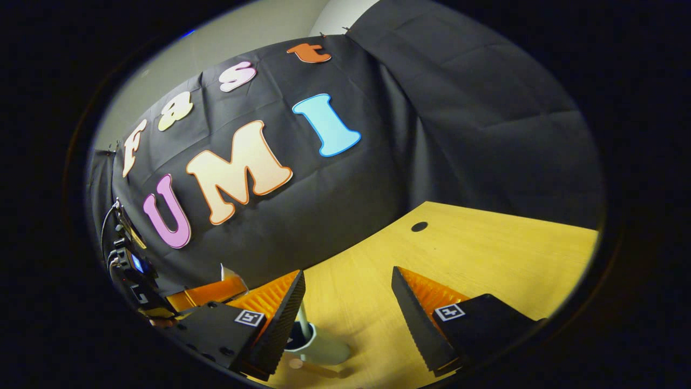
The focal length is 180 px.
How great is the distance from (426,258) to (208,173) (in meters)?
0.72

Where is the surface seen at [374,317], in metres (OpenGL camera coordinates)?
(0.049, -0.226, -0.221)

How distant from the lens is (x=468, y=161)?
0.53 metres

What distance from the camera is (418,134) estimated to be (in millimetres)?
625

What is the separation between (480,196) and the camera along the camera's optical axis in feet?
1.77

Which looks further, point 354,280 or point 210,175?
point 210,175

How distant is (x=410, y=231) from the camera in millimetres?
460

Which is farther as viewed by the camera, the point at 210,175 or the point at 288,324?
the point at 210,175

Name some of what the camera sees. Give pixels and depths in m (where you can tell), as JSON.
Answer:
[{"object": "desktop", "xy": [486, 259], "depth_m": 0.207}, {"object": "thin white toothbrush handle", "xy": [304, 323], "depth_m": 0.167}, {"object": "pale cup", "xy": [324, 348]}]

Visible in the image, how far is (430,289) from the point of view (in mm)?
94

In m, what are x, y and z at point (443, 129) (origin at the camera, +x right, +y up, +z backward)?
(0.392, 0.315, -0.556)

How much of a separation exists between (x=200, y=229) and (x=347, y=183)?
0.58m

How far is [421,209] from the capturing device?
56.2 cm

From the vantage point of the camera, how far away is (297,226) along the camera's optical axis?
534mm

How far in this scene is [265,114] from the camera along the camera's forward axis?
532 millimetres

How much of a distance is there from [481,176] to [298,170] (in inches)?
26.95

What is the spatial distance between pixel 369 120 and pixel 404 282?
65.1 centimetres

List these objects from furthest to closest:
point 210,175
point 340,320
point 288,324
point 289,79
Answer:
point 289,79
point 210,175
point 340,320
point 288,324
